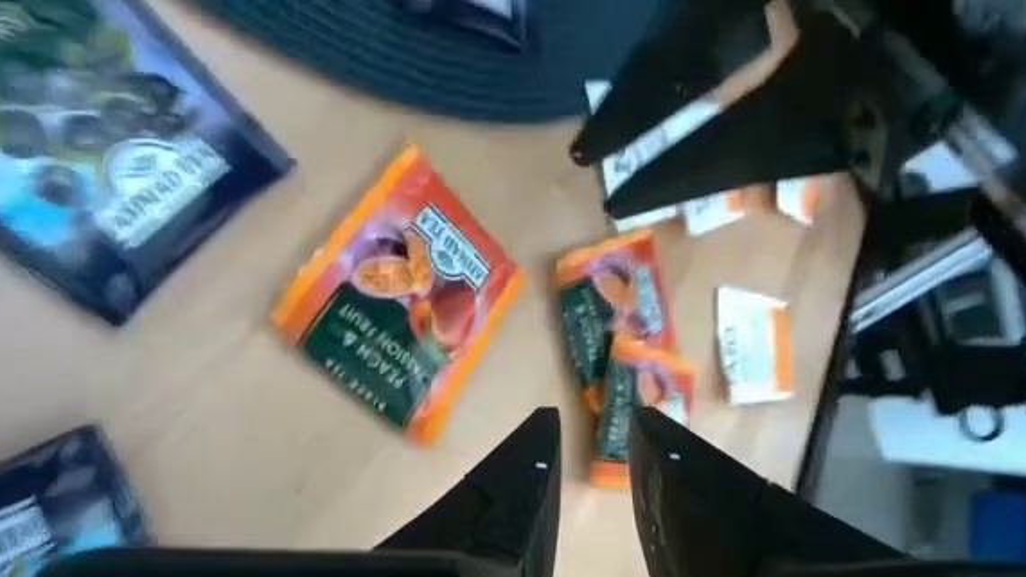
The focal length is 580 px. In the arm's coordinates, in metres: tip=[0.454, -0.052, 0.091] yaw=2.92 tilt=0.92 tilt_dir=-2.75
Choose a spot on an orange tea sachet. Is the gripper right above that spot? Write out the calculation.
Orange tea sachet: at (396, 302)
Going straight down, the gripper lands at: (337, 421)
Offset right in the picture ≈ 0.015 m
Offset up in the picture ≈ 0.036 m
Picture right, in the arm's axes = (cos(yaw), sin(yaw)) = (cos(2.92), sin(2.92)) = (-0.976, 0.220)
Picture up, in the arm's axes = (-sin(yaw), cos(yaw)) = (-0.220, -0.976)
Move = offset right × picture right + offset up × picture up = 0.015 × (-0.976, 0.220) + 0.036 × (-0.220, -0.976) = (-0.023, -0.032) m
Goal = tip + move = (0.454, -0.052) + (-0.023, -0.032) = (0.431, -0.084) m
Distance to move = √((-0.023)² + (-0.032)²) = 0.039 m
Lined up (within 0.02 m)? 0.039 ≥ 0.02, so no
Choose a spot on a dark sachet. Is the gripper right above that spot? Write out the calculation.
Dark sachet: at (108, 153)
Going straight down, the gripper lands at: (337, 421)
Offset right in the picture ≈ -0.061 m
Offset up in the picture ≈ 0.061 m
Picture right, in the arm's axes = (cos(yaw), sin(yaw)) = (cos(2.92), sin(2.92)) = (-0.976, 0.220)
Picture up, in the arm's axes = (-sin(yaw), cos(yaw)) = (-0.220, -0.976)
Move = offset right × picture right + offset up × picture up = -0.061 × (-0.976, 0.220) + 0.061 × (-0.220, -0.976) = (0.046, -0.073) m
Goal = tip + move = (0.454, -0.052) + (0.046, -0.073) = (0.500, -0.125) m
Distance to move = √(0.046² + (-0.073)²) = 0.086 m
Lined up (within 0.02 m)? 0.086 ≥ 0.02, so no
